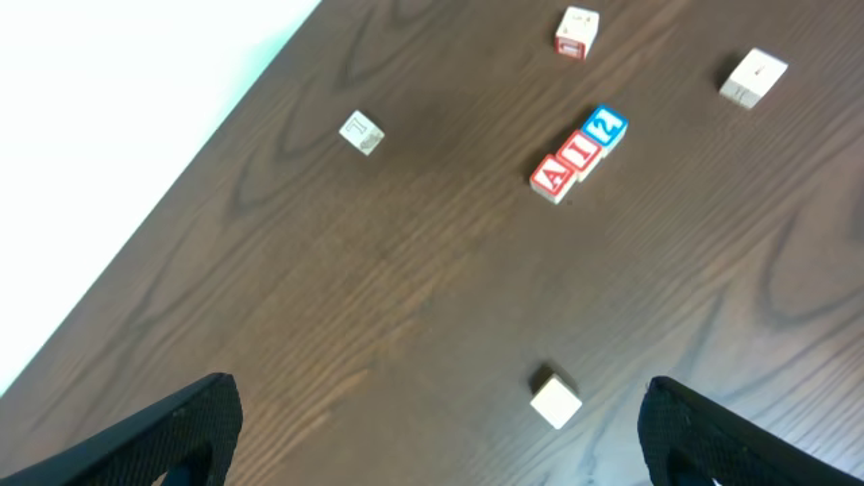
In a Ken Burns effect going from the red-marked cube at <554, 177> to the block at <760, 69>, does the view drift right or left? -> Right
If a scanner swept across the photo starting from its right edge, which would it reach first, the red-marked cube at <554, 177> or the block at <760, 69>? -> The block
